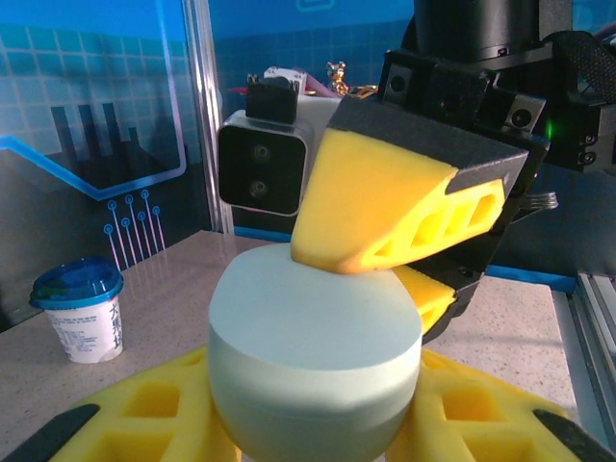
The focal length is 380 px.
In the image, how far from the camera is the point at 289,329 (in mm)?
63

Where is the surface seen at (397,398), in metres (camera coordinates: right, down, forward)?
(0.015, 0.028, 0.061)

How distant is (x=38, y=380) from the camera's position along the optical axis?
43.4 cm

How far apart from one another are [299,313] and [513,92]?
10.9cm

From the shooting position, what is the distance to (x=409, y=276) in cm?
13.3

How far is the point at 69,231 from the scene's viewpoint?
603 mm

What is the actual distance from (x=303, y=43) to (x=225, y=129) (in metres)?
0.612

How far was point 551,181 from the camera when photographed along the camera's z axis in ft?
1.941

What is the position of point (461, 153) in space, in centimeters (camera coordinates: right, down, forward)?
(3.7, -1.9, 9.0)

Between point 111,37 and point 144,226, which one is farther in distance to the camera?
point 144,226

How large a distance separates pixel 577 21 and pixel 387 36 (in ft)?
0.885

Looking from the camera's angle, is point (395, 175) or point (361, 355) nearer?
point (361, 355)

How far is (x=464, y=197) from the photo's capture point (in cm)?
9.1

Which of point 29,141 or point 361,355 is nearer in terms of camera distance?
point 361,355

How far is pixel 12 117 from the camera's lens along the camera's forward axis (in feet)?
1.681

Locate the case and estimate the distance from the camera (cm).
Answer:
(313, 346), 6.0 cm

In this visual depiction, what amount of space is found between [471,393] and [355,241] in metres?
0.036

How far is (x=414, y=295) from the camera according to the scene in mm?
123
